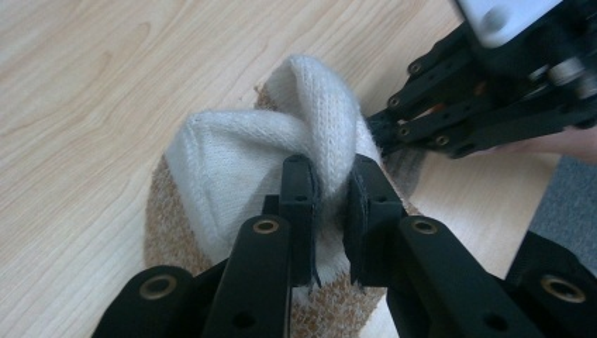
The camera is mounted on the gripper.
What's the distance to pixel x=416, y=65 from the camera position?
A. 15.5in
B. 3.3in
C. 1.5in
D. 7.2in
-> D. 7.2in
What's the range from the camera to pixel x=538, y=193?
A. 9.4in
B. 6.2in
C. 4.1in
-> A. 9.4in
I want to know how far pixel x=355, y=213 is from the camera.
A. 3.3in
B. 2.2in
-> A. 3.3in
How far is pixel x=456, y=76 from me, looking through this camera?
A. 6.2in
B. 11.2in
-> A. 6.2in
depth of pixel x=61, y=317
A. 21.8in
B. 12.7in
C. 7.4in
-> C. 7.4in
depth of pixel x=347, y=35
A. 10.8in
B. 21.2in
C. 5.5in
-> A. 10.8in
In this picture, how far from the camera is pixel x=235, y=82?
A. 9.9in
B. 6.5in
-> A. 9.9in
